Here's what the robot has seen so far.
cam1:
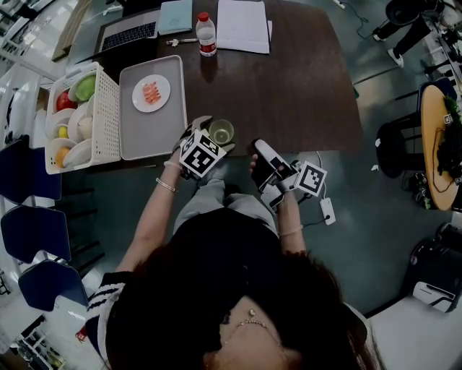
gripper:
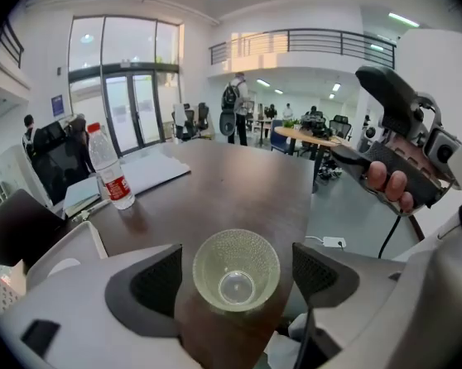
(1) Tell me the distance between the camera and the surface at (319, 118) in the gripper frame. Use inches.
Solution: approx. 43.6 inches
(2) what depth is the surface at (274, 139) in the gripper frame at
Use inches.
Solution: approx. 74.1 inches
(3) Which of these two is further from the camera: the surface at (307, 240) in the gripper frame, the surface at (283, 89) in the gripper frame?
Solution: the surface at (283, 89) in the gripper frame
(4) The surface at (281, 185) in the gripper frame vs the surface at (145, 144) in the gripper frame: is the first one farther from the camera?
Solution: no
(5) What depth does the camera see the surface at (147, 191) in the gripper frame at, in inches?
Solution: approx. 14.0 inches
